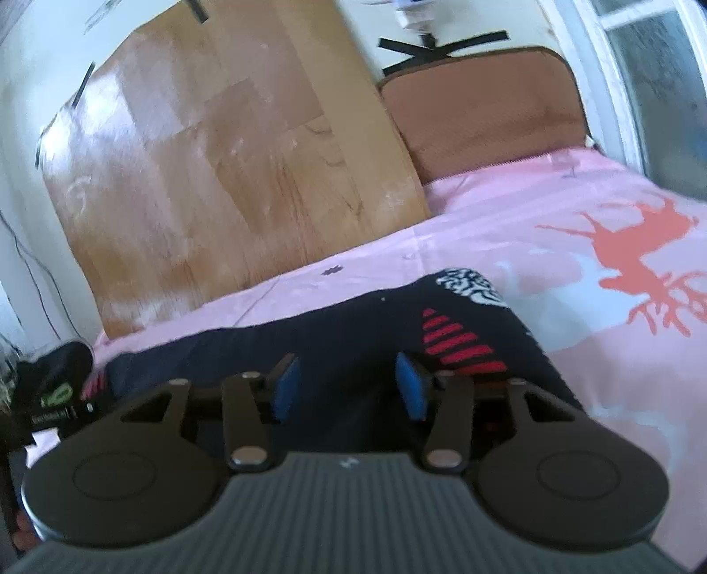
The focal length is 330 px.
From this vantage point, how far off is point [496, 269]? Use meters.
Maybe 0.247 m.
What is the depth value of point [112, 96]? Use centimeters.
42.0 cm or so.
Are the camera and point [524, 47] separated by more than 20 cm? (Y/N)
Y
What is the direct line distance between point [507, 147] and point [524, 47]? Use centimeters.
approx 17.5 cm
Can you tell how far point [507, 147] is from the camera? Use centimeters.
Somewhere near 39.3 cm.
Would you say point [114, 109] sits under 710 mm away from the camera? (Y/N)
Y
